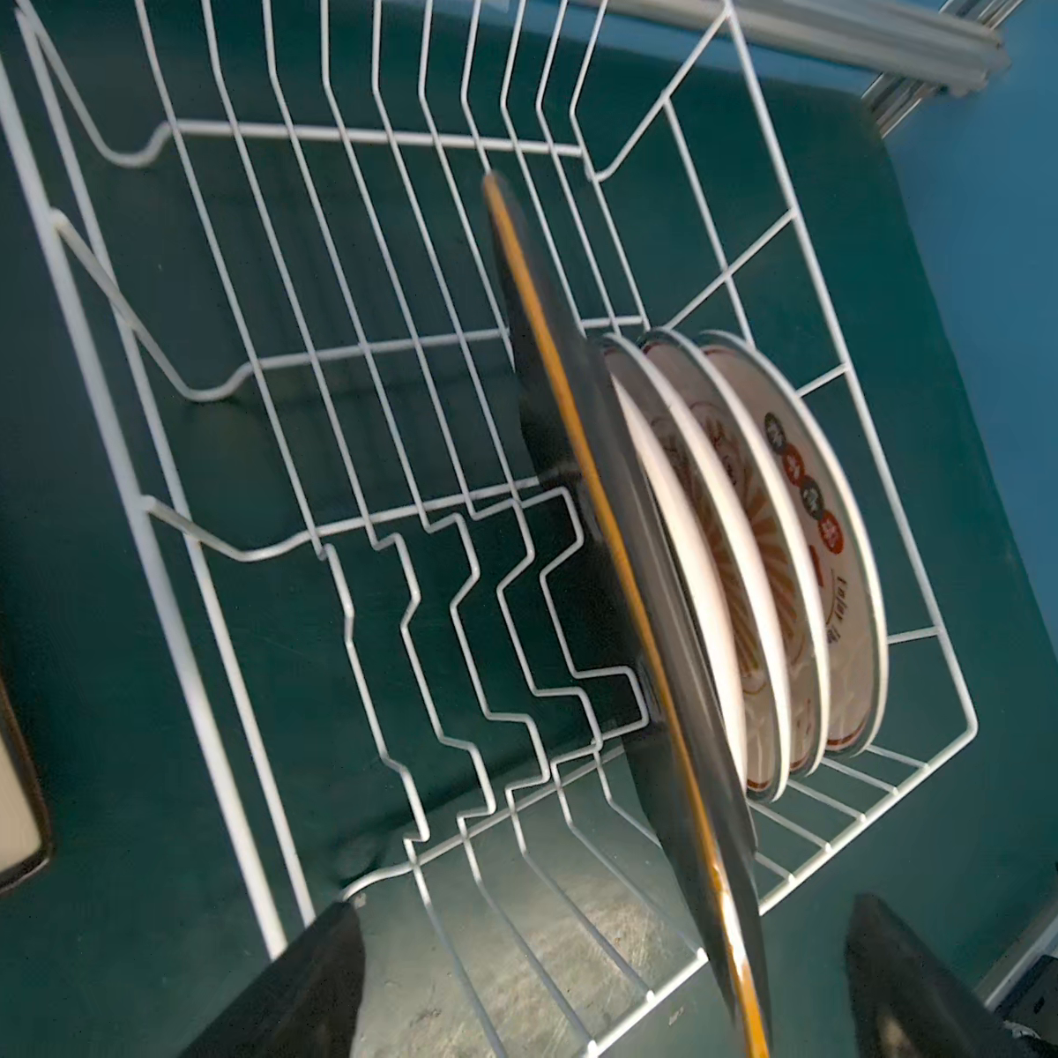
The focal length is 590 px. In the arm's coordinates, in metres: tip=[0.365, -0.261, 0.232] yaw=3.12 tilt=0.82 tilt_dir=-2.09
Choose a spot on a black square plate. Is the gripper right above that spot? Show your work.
Black square plate: at (682, 778)
Where the gripper would land: (386, 801)
Offset right in the picture ≈ 0.027 m
Offset up in the picture ≈ 0.020 m
Picture right, in the arm's axes = (cos(yaw), sin(yaw)) = (cos(3.12), sin(3.12)) = (-1.000, 0.022)
Picture up, in the arm's axes = (-sin(yaw), cos(yaw)) = (-0.022, -1.000)
Move = offset right · picture right + offset up · picture up = 0.027 · (-1.000, 0.022) + 0.020 · (-0.022, -1.000) = (-0.027, -0.019) m
Goal = tip + move = (0.365, -0.261) + (-0.027, -0.019) = (0.338, -0.280) m
Length of the move = √((-0.027)² + (-0.019)²) = 0.033 m
Lined up (within 0.02 m)? 0.033 ≥ 0.02, so no
